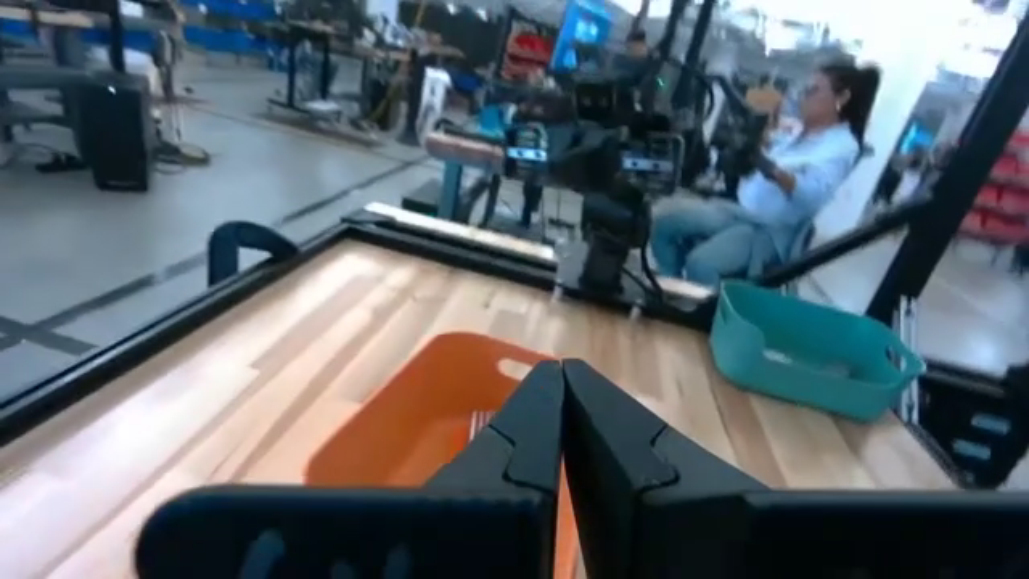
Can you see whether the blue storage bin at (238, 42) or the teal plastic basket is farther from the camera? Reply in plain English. The more distant is the blue storage bin.
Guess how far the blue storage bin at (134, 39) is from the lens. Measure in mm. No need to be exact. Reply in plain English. 3849 mm or so.
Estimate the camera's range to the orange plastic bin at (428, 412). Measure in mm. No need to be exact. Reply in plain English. The orange plastic bin at (428, 412) sits about 395 mm away.
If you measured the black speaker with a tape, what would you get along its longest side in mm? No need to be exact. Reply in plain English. Best guess, 622 mm.
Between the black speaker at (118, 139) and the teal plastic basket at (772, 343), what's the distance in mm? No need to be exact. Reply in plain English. I'd say 3498 mm.
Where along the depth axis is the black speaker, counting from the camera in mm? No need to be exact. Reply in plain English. 2869 mm, roughly.
